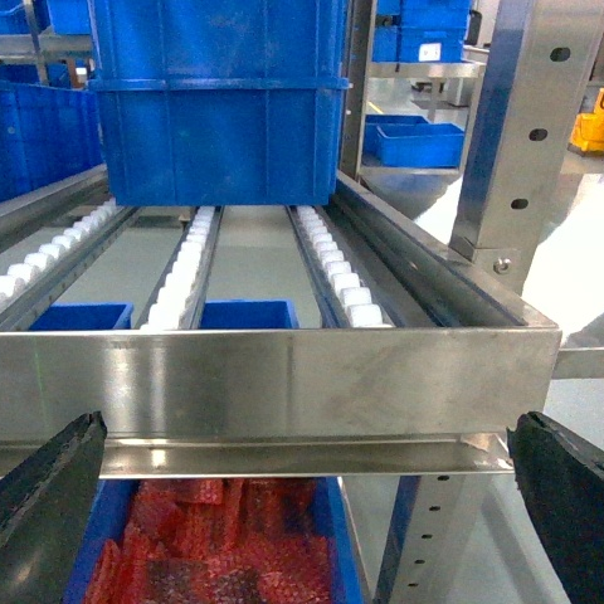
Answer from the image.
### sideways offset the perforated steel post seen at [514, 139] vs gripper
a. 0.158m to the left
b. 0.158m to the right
b

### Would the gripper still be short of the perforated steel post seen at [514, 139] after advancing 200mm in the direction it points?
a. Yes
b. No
a

